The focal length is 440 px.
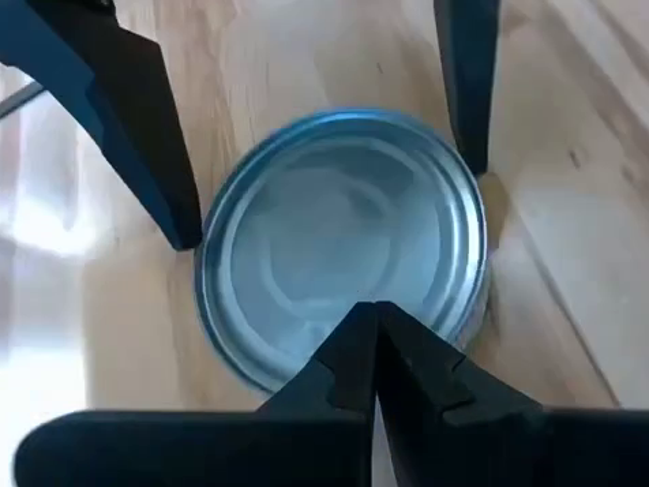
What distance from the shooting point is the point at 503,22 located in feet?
0.518

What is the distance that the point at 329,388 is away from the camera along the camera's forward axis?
0.063 m

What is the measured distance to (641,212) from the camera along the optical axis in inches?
4.76

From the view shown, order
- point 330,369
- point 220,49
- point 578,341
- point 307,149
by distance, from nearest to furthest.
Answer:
point 330,369 → point 578,341 → point 307,149 → point 220,49

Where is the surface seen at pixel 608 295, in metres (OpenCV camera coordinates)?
(0.078, 0.014, 0.118)

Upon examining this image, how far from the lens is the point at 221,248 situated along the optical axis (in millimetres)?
136

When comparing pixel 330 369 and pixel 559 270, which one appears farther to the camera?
pixel 559 270

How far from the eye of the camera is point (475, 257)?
0.366ft

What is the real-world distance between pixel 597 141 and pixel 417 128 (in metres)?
0.057

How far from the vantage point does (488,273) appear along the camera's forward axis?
0.433ft

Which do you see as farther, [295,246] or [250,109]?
[250,109]

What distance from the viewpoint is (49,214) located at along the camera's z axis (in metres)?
0.225

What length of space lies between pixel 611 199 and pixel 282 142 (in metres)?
0.099

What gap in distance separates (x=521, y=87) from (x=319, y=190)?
0.079 m

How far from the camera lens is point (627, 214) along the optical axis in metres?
0.122

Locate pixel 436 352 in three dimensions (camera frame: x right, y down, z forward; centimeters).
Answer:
(1.9, 1.9, 7.5)

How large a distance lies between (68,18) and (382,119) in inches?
3.47

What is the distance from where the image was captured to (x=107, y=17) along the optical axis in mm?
132

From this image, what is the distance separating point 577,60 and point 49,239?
238 mm

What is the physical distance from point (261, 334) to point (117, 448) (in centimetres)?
8.9

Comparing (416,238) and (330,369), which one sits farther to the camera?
(416,238)

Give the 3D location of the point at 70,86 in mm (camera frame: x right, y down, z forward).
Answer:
(-68, -42, 120)

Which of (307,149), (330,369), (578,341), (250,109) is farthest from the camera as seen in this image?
(250,109)
